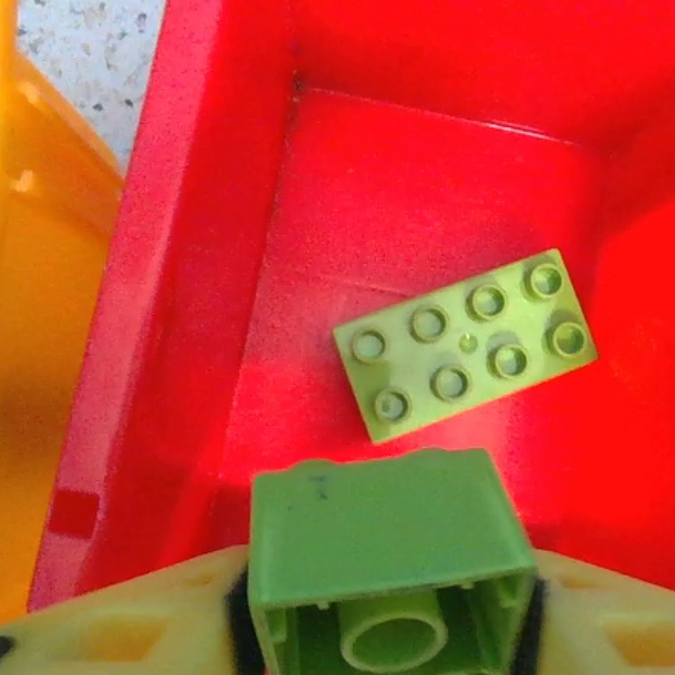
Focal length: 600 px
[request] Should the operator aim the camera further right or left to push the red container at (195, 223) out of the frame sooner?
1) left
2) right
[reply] 2
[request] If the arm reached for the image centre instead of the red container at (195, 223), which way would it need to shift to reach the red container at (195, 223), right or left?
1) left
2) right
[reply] 1
